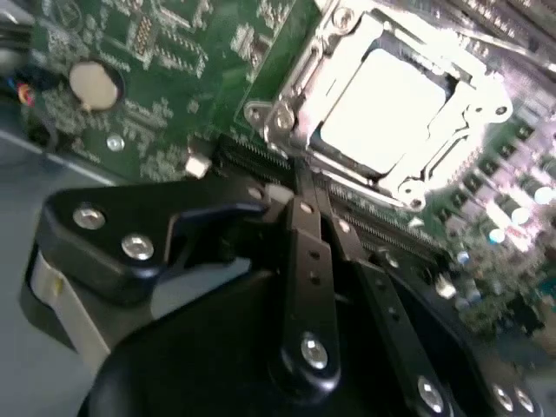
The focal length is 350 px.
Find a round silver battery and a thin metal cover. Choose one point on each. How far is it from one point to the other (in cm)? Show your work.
Round silver battery: pixel (94, 84), depth ≈ 14.6 cm
Thin metal cover: pixel (487, 105), depth ≈ 14.7 cm
Gap across the image ≈ 16.9 cm
Depth gap = 14.7 - 14.6 = 0.1 cm
Distance = √(gap across the image² + depth gap²) = √(16.9² + 0.1²) = 16.9 cm
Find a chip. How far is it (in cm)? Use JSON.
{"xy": [383, 109], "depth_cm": 14.5}
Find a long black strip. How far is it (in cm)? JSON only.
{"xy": [261, 162], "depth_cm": 16.7}
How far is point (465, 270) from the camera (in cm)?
20.1
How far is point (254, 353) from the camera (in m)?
0.07
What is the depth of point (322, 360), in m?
0.06
